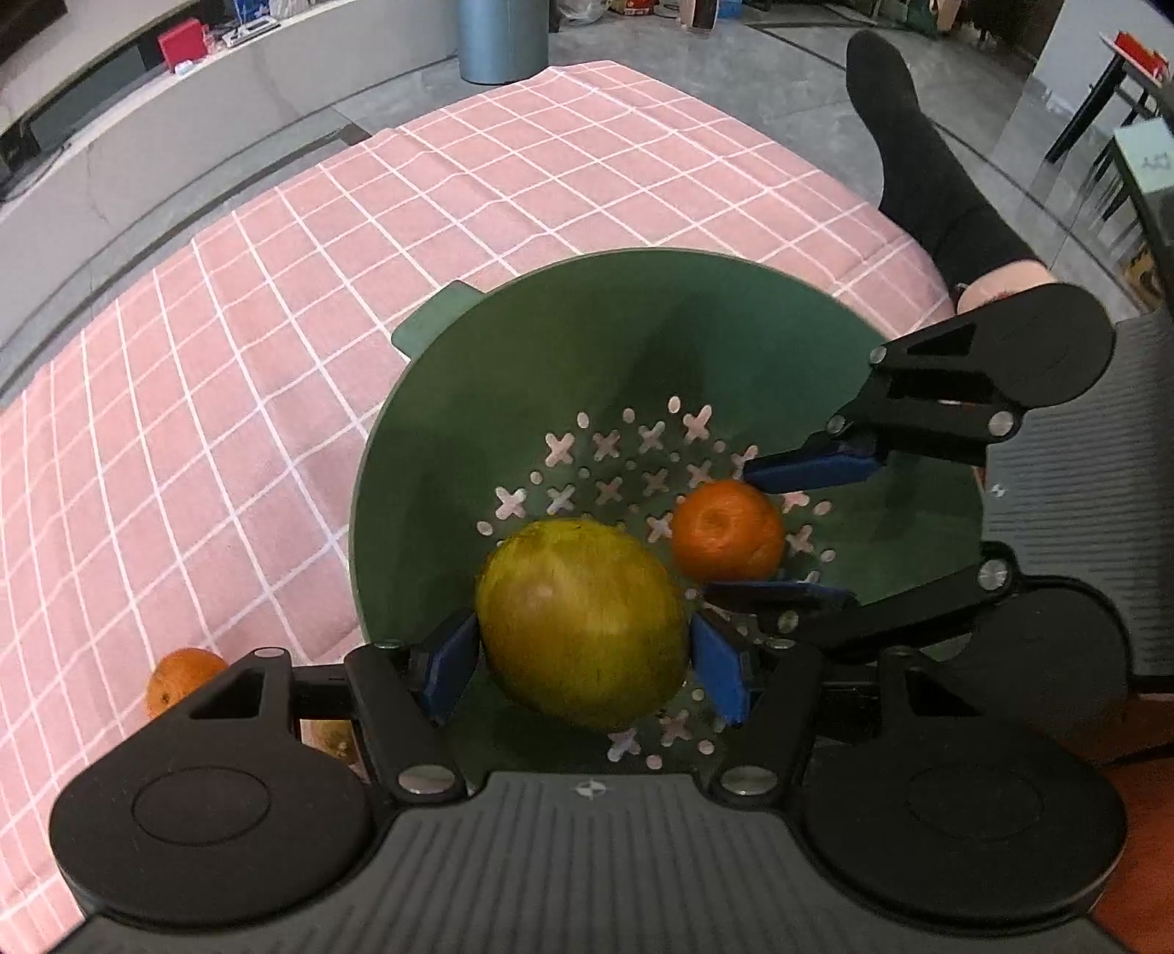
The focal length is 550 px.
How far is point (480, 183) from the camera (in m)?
0.32
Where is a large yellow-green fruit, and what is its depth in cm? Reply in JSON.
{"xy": [583, 623], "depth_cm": 12.6}
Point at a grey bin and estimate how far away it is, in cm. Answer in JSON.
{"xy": [503, 37], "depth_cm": 100.1}
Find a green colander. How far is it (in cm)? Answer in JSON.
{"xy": [558, 346], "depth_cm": 20.1}
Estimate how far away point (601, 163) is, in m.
0.33
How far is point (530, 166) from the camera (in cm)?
32.6
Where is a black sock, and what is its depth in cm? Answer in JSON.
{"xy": [924, 155], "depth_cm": 28.3}
